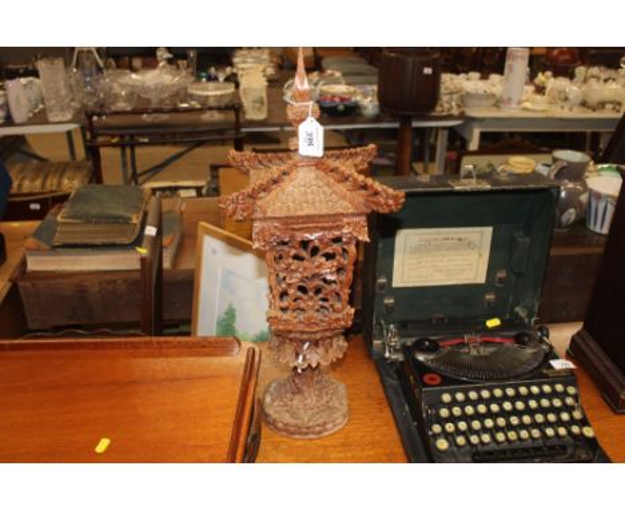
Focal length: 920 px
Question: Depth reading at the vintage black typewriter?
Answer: 1.57 meters

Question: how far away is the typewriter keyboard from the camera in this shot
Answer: 1.41 meters

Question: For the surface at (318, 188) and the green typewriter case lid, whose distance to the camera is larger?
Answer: the green typewriter case lid

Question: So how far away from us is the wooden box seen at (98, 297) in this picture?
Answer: 1.67 meters

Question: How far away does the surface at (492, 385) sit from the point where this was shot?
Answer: 1.44 meters

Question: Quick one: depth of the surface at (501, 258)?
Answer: 1.57 meters

